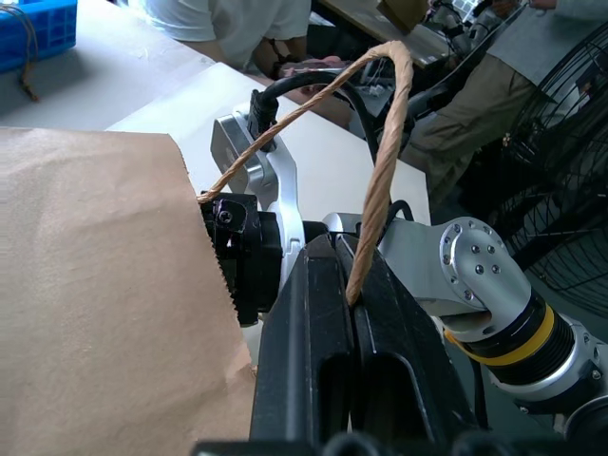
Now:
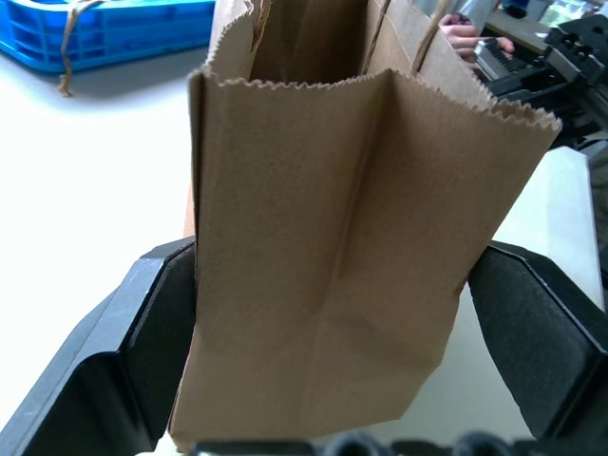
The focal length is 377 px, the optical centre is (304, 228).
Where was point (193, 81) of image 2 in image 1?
moved
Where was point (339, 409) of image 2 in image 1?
out of view
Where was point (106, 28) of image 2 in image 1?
out of view
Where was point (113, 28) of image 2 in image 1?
out of view
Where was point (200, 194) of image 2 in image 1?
moved
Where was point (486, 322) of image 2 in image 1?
on the gripper
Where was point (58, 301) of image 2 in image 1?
out of view
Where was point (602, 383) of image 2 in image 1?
on the gripper
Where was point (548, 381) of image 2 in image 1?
on the gripper
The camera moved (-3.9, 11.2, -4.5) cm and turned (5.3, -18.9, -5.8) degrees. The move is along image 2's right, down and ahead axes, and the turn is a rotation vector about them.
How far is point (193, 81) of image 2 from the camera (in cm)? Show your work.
Same point in image 1: it moved, so can't triangulate
Depth by eye ≈ 6.1 cm
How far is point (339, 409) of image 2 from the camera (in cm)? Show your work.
Same point in image 1: out of view, so can't triangulate
Depth by eye ≈ 11.8 cm
